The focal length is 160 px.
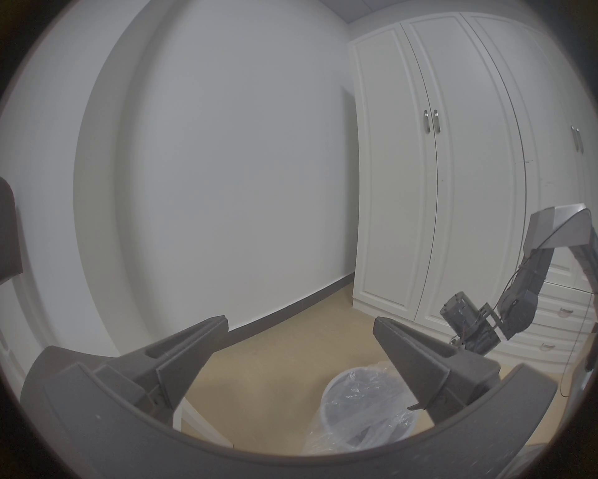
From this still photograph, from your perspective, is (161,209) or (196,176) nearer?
(161,209)

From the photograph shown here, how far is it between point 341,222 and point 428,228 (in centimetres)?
58.8

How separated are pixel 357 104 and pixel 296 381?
1.402m

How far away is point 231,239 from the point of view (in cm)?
63.7

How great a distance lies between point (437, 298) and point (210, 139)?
1183mm

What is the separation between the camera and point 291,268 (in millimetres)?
876

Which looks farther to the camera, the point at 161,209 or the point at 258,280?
the point at 258,280

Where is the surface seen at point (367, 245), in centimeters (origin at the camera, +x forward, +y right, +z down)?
(84.9, 38.3, 2.9)

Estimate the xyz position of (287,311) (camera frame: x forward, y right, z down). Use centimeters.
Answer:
(89.8, -6.2, 41.6)

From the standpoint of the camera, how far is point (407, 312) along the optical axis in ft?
2.298

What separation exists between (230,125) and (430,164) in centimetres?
86.6

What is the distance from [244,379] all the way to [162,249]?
0.595 meters

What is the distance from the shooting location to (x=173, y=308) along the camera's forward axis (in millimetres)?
506

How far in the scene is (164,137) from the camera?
1.309 feet

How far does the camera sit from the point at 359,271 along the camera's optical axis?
0.900 m

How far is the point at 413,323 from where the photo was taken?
674 millimetres

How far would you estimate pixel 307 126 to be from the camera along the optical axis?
2.598ft

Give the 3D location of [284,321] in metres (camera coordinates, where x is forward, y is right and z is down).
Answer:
(0.886, -0.082, 0.480)

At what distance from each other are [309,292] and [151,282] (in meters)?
0.843

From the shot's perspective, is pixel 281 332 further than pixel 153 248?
Yes

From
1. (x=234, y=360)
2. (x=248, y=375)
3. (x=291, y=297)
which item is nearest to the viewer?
(x=248, y=375)

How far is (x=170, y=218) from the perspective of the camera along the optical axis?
47.3 centimetres

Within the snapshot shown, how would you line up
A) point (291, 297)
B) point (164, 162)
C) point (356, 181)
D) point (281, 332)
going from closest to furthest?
1. point (164, 162)
2. point (281, 332)
3. point (291, 297)
4. point (356, 181)
